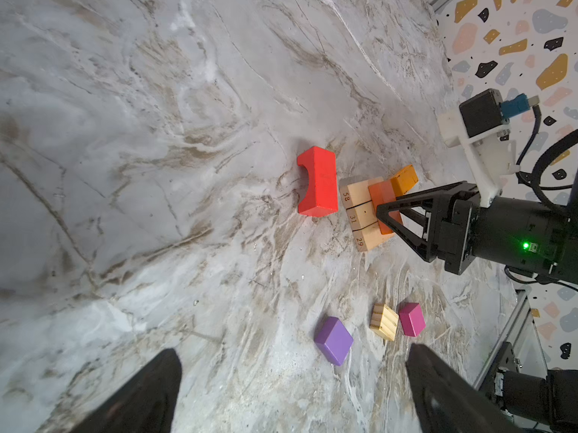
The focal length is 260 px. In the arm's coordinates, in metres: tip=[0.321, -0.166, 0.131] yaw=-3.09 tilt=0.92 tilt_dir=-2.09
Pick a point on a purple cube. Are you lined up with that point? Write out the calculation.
Purple cube: pixel (334, 339)
Going straight down, the gripper lands at: (198, 330)
Gap right in the picture ~ 0.124 m
Gap up in the picture ~ -0.015 m
Picture right, in the arm's axes = (cos(yaw), sin(yaw)) = (cos(-3.09), sin(-3.09)) = (-0.999, -0.052)
Picture up, in the arm's axes = (-sin(yaw), cos(yaw)) = (0.052, -0.999)
Move = gap right * picture right + gap up * picture up = 0.124 * (-0.999, -0.052) + (-0.015) * (0.052, -0.999) = (-0.125, 0.009) m
Target = tip + move = (0.321, -0.166) + (-0.125, 0.009) = (0.196, -0.157) m
Distance to move = sqrt((-0.125)**2 + 0.009**2) = 0.125 m
Lined up (within 0.02 m)? 0.125 >= 0.02, so no
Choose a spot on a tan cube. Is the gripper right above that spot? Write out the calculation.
Tan cube: pixel (384, 320)
Going straight down, the gripper lands at: (198, 330)
Gap right in the picture ~ 0.204 m
Gap up in the picture ~ -0.005 m, after correcting for the viewing angle (in raw pixels, the point is above the landing spot)
Picture right, in the arm's axes = (cos(yaw), sin(yaw)) = (cos(-3.09), sin(-3.09)) = (-0.999, -0.052)
Picture up, in the arm's axes = (-sin(yaw), cos(yaw)) = (0.052, -0.999)
Move = gap right * picture right + gap up * picture up = 0.204 * (-0.999, -0.052) + (-0.005) * (0.052, -0.999) = (-0.204, -0.006) m
Target = tip + move = (0.321, -0.166) + (-0.204, -0.006) = (0.117, -0.172) m
Distance to move = sqrt((-0.204)**2 + (-0.006)**2) = 0.204 m
Lined up (within 0.02 m)? 0.204 >= 0.02, so no
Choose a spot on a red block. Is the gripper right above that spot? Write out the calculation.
Red block: pixel (318, 204)
Going straight down, the gripper lands at: (198, 330)
Gap right in the picture ~ 0.094 m
Gap up in the picture ~ 0.101 m
Picture right, in the arm's axes = (cos(yaw), sin(yaw)) = (cos(-3.09), sin(-3.09)) = (-0.999, -0.052)
Picture up, in the arm's axes = (-sin(yaw), cos(yaw)) = (0.052, -0.999)
Move = gap right * picture right + gap up * picture up = 0.094 * (-0.999, -0.052) + 0.101 * (0.052, -0.999) = (-0.089, -0.106) m
Target = tip + move = (0.321, -0.166) + (-0.089, -0.106) = (0.232, -0.272) m
Distance to move = sqrt((-0.089)**2 + (-0.106)**2) = 0.138 m
Lined up (within 0.02 m)? 0.138 >= 0.02, so no
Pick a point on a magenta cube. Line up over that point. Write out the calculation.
Magenta cube: pixel (409, 314)
Going straight down, the gripper lands at: (198, 330)
Gap right in the picture ~ 0.257 m
Gap up in the picture ~ -0.001 m
Picture right, in the arm's axes = (cos(yaw), sin(yaw)) = (cos(-3.09), sin(-3.09)) = (-0.999, -0.052)
Picture up, in the arm's axes = (-sin(yaw), cos(yaw)) = (0.052, -0.999)
Move = gap right * picture right + gap up * picture up = 0.257 * (-0.999, -0.052) + (-0.001) * (0.052, -0.999) = (-0.257, -0.012) m
Target = tip + move = (0.321, -0.166) + (-0.257, -0.012) = (0.064, -0.178) m
Distance to move = sqrt((-0.257)**2 + (-0.012)**2) = 0.257 m
Already lined up (within 0.02 m)? 0.257 >= 0.02, so no
